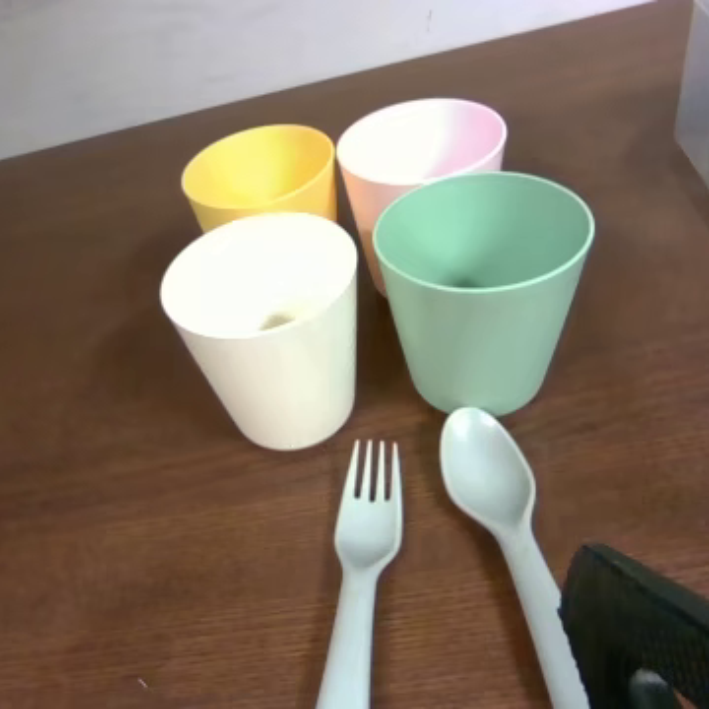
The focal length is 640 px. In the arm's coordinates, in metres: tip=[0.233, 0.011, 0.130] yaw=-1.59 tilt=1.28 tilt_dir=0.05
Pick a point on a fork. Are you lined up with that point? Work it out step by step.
Fork: at (371, 509)
Going straight down, the gripper lands: below the picture
Error right in the picture ≈ 0.013 m
Error up in the picture ≈ 0.097 m
Picture right, in the arm's axes = (cos(yaw), sin(yaw)) = (cos(-1.59), sin(-1.59)) = (-0.019, -1.000)
Picture up, in the arm's axes = (-sin(yaw), cos(yaw)) = (1.000, -0.019)
Move = error right × picture right + error up × picture up = 0.013 × (-0.019, -1.000) + 0.097 × (1.000, -0.019) = (0.097, -0.015) m
Target = tip + move = (0.233, 0.011) + (0.097, -0.015) = (0.330, -0.004) m
Length of the move = √(0.097² + (-0.015)²) = 0.098 m
Lined up (within 0.02 m)? 0.098 ≥ 0.02, so no
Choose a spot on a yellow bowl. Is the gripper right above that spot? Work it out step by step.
Yellow bowl: at (260, 170)
Going straight down, the gripper lands: below the picture
Error right in the picture ≈ -0.021 m
Error up in the picture ≈ 0.275 m
Picture right, in the arm's axes = (cos(yaw), sin(yaw)) = (cos(-1.59), sin(-1.59)) = (-0.019, -1.000)
Picture up, in the arm's axes = (-sin(yaw), cos(yaw)) = (1.000, -0.019)
Move = error right × picture right + error up × picture up = -0.021 × (-0.019, -1.000) + 0.275 × (1.000, -0.019) = (0.275, 0.016) m
Target = tip + move = (0.233, 0.011) + (0.275, 0.016) = (0.508, 0.027) m
Length of the move = √(0.275² + 0.016²) = 0.275 m
Lined up (within 0.02 m)? 0.275 ≥ 0.02, so no
